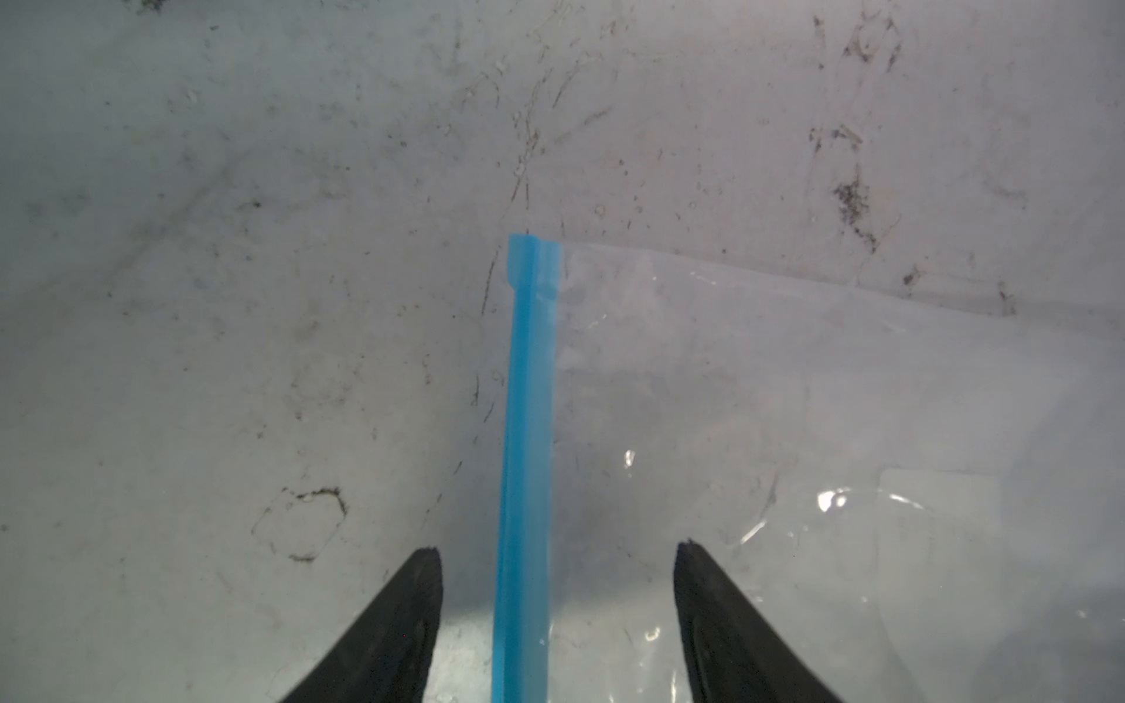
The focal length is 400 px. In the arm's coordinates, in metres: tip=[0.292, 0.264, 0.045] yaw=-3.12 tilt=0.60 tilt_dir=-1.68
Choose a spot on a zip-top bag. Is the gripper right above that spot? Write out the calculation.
Zip-top bag: pixel (791, 396)
Spot straight below the gripper: (542, 526)
Error right in the image ≈ 0.088 m
Error up in the image ≈ 0.036 m
Image right, in the arm's axes = (cos(yaw), sin(yaw)) = (cos(-3.12), sin(-3.12)) = (-1.000, -0.022)
Image up, in the arm's axes = (-sin(yaw), cos(yaw)) = (0.022, -1.000)
Move = error right × image right + error up × image up = 0.088 × (-1.000, -0.022) + 0.036 × (0.022, -1.000) = (-0.087, -0.038) m
Target = tip + move = (0.292, 0.264) + (-0.087, -0.038) = (0.205, 0.226) m
Length of the move = √((-0.087)² + (-0.038)²) = 0.095 m
Lined up (within 0.02 m)? 0.095 ≥ 0.02, so no
